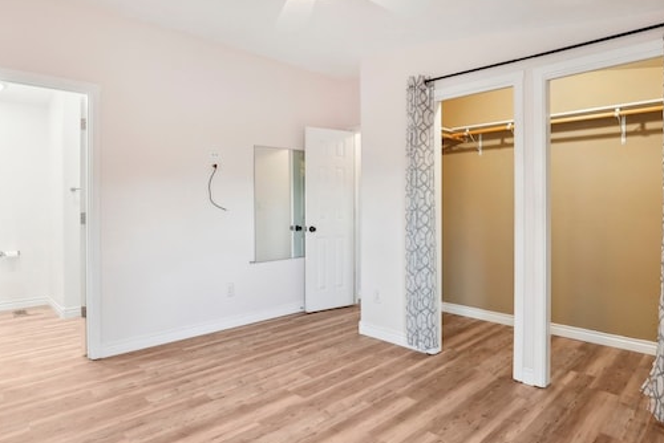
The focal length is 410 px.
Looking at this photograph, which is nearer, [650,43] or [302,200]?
[650,43]

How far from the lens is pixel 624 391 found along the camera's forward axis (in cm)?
290

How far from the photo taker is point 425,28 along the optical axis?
3146 mm

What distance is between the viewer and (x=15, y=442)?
2108 mm

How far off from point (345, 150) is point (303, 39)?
1.59 meters

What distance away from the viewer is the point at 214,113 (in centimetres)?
382

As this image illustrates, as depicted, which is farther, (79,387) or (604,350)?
(604,350)

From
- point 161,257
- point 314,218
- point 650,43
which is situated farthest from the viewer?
point 314,218

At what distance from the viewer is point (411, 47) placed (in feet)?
11.7

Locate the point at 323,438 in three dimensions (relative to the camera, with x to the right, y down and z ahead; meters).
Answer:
(-0.05, 1.16, 2.25)

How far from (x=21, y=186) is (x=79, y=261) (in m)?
1.40

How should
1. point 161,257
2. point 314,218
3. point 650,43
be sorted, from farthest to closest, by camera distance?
point 314,218 > point 161,257 > point 650,43

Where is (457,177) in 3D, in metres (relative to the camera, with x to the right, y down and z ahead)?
(1.39, -0.50, 4.62)

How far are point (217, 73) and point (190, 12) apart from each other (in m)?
0.82

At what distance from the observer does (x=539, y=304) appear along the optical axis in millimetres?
2951

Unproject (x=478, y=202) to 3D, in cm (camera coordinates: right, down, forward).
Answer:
(157, -22, 449)

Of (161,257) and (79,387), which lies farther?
(161,257)

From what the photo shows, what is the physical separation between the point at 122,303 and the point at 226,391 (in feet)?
4.15

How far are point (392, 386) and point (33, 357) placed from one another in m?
2.83

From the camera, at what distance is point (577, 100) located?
3772 mm

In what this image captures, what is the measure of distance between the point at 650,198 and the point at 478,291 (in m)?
1.74

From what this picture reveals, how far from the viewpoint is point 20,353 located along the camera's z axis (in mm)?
3296

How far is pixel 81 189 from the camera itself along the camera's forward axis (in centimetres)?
322
